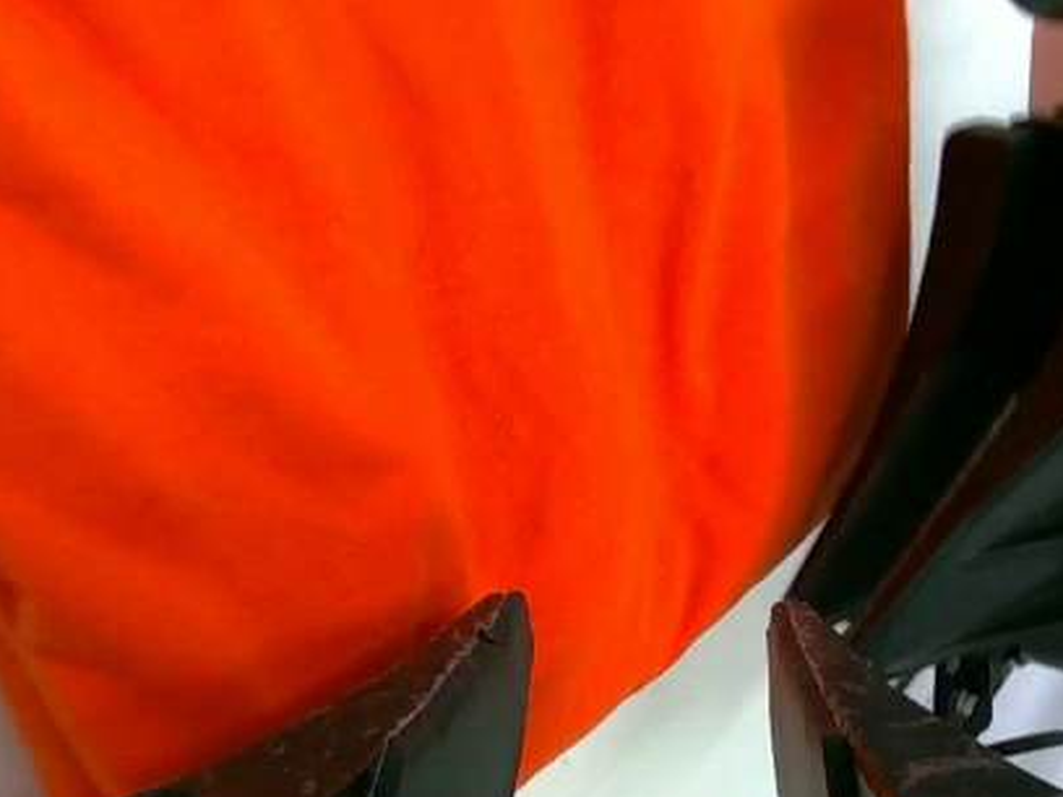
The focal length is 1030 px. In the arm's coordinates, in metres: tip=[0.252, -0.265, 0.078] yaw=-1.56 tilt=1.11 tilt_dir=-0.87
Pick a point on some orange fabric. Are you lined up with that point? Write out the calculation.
Orange fabric: at (373, 251)
Spot straight below the gripper: (497, 584)
Error right in the picture ≈ -0.018 m
Error up in the picture ≈ 0.052 m
Picture right, in the arm's axes = (cos(yaw), sin(yaw)) = (cos(-1.56), sin(-1.56)) = (0.011, -1.000)
Picture up, in the arm's axes = (-sin(yaw), cos(yaw)) = (1.000, 0.011)
Move = error right × picture right + error up × picture up = -0.018 × (0.011, -1.000) + 0.052 × (1.000, 0.011) = (0.052, 0.019) m
Target = tip + move = (0.252, -0.265) + (0.052, 0.019) = (0.304, -0.246) m
Distance to move = √(0.052² + 0.019²) = 0.055 m
Lined up (within 0.02 m)? 0.055 ≥ 0.02, so no
